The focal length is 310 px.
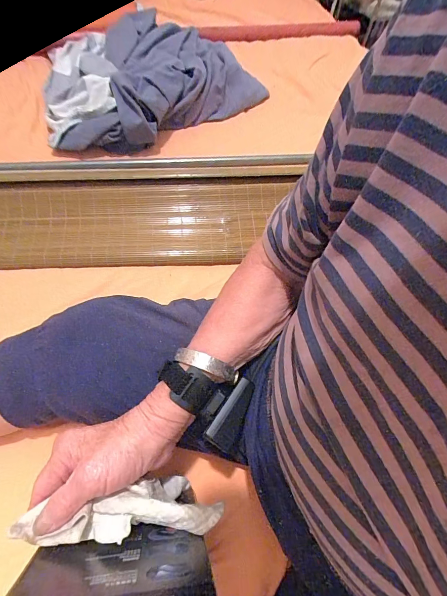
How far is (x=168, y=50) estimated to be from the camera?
75.9 cm

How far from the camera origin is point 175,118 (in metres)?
0.69

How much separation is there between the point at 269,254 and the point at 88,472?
24.9cm

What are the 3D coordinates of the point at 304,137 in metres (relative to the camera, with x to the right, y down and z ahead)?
(0.242, -0.481, 0.955)

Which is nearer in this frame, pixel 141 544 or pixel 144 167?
pixel 141 544

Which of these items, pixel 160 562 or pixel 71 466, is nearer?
pixel 160 562

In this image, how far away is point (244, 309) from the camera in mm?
303

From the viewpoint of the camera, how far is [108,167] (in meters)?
0.63

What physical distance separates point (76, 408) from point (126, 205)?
0.36 metres

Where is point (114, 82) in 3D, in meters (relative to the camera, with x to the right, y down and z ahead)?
(-0.219, -0.429, 0.622)

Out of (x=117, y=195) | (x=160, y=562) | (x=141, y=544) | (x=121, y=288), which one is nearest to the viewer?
(x=160, y=562)

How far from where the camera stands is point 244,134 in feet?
2.69

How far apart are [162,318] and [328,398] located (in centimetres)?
20.6

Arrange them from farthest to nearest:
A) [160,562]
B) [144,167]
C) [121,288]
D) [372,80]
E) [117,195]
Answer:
[144,167], [117,195], [121,288], [160,562], [372,80]

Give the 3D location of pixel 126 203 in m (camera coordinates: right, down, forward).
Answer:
(-0.174, -0.168, 0.550)

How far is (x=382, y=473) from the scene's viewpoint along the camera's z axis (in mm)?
171

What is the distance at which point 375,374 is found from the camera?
0.581ft

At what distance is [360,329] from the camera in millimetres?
184

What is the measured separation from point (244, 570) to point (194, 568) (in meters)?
0.15

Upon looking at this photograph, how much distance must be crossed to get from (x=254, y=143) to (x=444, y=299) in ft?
2.76

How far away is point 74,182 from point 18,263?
176 mm

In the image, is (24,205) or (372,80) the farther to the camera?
(24,205)

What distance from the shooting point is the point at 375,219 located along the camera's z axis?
186 mm
